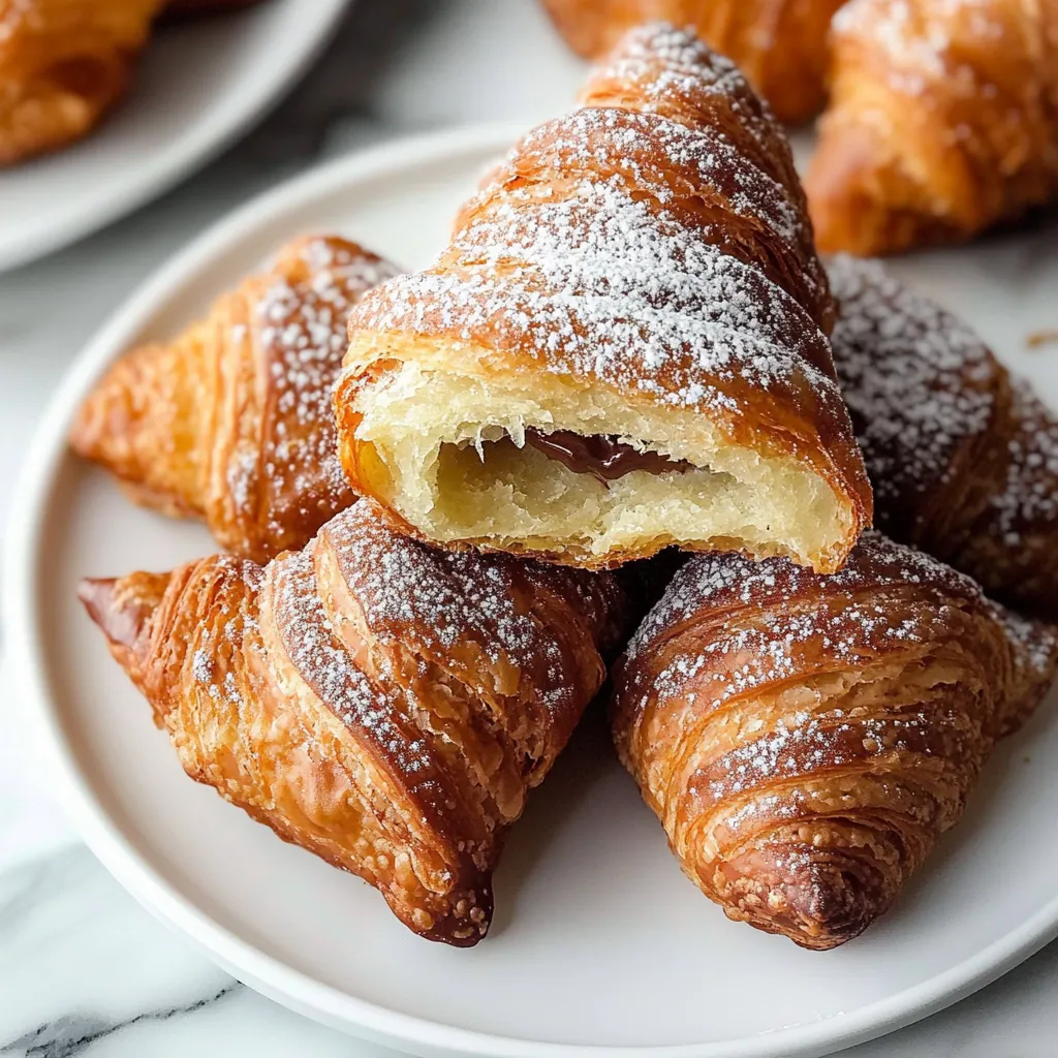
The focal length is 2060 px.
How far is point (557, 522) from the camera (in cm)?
36.9
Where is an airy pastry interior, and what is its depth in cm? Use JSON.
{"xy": [562, 508], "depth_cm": 37.0}
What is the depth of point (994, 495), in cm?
42.0
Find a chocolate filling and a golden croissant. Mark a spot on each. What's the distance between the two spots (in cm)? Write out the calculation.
Chocolate filling: at (602, 454), depth ≈ 36.7 cm
Golden croissant: at (615, 342), depth ≈ 34.7 cm
Difference in the image plane ≈ 1.8 cm
Depth difference = 36.7 − 34.7 = 2.0 cm
Total distance = √(difference in the image plane² + depth difference²) = √(1.8² + 2.0²) = 2.7 cm
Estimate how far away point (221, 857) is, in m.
0.386
